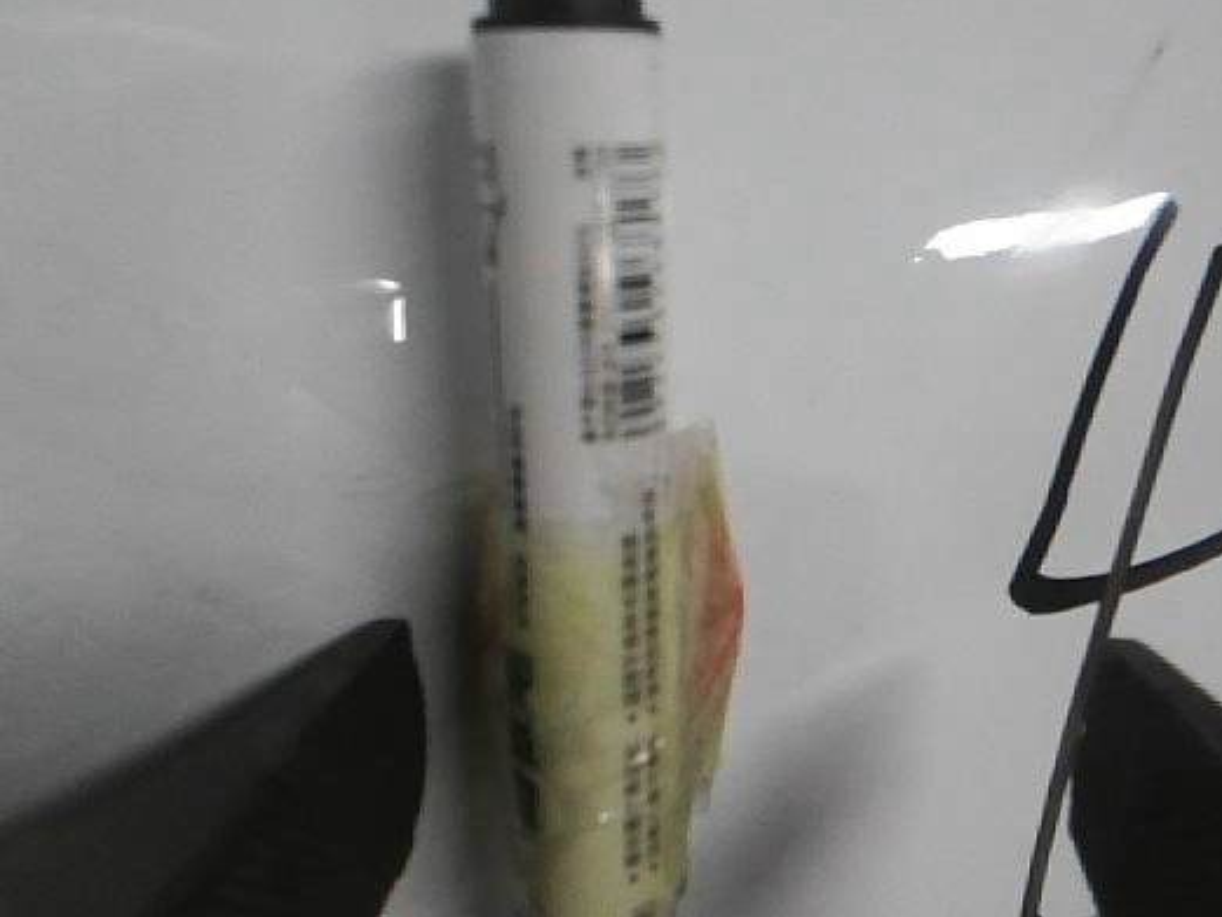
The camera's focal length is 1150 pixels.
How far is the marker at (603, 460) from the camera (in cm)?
10.1
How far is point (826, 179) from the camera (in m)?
0.119
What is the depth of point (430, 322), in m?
0.105
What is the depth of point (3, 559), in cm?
9.5
